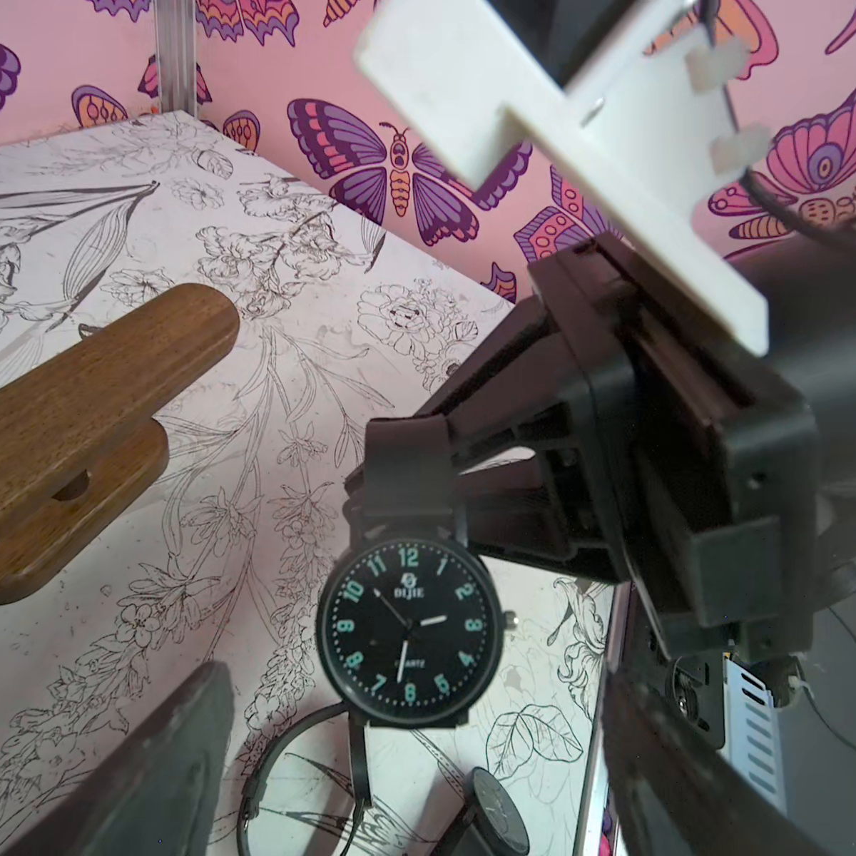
Question: Where is the dark-faced watch @ (487, 830) relative to my fingertips, in my own frame?
Answer: 3 cm right, 18 cm down, 6 cm forward

